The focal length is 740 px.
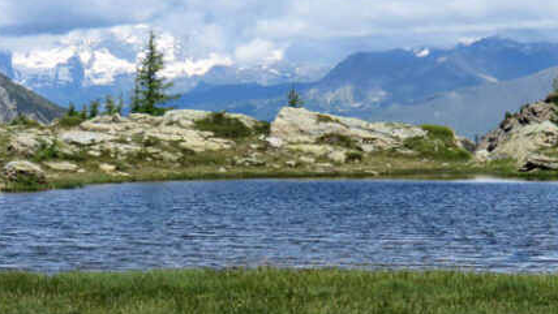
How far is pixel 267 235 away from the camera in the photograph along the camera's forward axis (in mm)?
48597

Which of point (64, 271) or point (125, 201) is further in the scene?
point (125, 201)

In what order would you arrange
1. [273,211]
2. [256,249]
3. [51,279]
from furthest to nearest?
[273,211] → [256,249] → [51,279]

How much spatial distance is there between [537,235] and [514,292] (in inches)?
935

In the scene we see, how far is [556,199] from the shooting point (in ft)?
232

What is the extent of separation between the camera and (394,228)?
51068mm

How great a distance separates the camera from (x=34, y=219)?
185 ft

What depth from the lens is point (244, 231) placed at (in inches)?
2000

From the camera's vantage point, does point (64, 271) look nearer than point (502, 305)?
No

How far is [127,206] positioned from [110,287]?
135 ft

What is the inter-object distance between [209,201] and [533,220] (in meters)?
32.4

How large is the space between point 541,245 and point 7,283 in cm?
2849

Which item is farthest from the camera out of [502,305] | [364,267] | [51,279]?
[364,267]

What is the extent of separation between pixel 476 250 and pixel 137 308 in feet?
76.8

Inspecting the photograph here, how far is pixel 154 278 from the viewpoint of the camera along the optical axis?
28.6 metres

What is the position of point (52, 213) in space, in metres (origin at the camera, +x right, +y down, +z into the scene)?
(-18.05, 4.48, 61.09)

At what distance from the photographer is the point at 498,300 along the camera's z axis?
22936 millimetres

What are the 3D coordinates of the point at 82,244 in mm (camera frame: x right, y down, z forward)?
(-11419, 5099, 44480)

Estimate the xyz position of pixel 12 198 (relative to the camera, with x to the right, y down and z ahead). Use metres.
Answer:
(-25.54, 4.00, 73.53)

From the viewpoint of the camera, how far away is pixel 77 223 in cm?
5432

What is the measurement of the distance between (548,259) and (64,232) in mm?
30173

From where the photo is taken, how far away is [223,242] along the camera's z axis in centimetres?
4524

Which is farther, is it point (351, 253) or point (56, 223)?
point (56, 223)
